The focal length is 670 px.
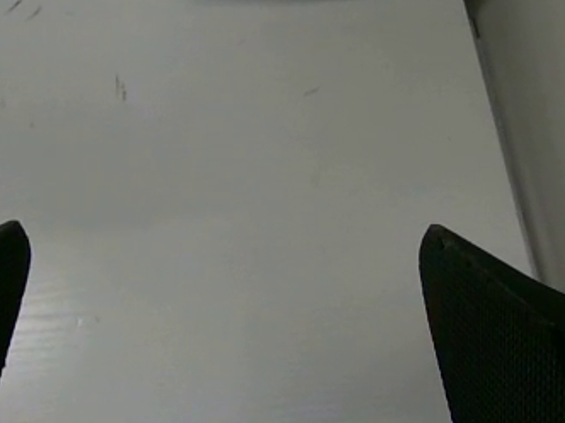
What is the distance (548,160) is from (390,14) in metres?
0.137

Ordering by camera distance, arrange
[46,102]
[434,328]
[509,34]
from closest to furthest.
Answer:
1. [434,328]
2. [46,102]
3. [509,34]

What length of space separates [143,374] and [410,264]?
16.6 centimetres

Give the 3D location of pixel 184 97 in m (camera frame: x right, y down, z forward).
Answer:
(-0.060, -0.070, 0.405)

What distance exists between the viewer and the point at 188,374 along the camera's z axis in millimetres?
376

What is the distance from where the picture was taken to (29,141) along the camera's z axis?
38.9 centimetres

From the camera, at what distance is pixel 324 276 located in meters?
0.395

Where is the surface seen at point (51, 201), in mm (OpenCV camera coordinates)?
(-135, -6, 384)

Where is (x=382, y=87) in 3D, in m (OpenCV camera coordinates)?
(0.063, -0.079, 0.422)

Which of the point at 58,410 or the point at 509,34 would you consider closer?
the point at 58,410

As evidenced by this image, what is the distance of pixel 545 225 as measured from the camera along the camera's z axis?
0.436 m

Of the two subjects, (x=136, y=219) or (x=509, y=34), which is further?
(x=509, y=34)

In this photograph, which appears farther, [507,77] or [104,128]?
[507,77]

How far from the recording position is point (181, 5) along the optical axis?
0.416 m

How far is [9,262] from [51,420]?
25.7 cm

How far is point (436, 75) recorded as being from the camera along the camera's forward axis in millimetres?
429

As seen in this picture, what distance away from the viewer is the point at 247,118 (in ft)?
1.338

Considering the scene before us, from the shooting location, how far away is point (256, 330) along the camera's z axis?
38.5cm

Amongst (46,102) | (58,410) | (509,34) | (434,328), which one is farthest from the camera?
(509,34)

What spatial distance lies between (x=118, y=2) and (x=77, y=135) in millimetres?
91

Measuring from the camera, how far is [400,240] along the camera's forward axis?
1.329ft

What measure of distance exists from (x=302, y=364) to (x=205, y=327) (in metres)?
0.058

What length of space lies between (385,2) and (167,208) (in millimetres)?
197
